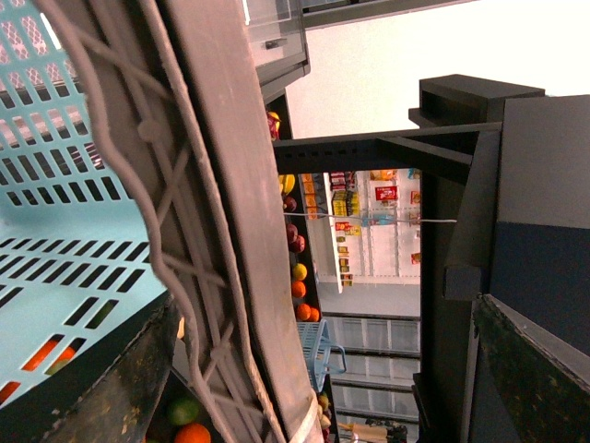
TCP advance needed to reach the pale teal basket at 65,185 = 0.193 m.
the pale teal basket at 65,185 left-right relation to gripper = Left.
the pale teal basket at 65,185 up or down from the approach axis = Down.
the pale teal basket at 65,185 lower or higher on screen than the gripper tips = Higher.
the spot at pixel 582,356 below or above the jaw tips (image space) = Below.
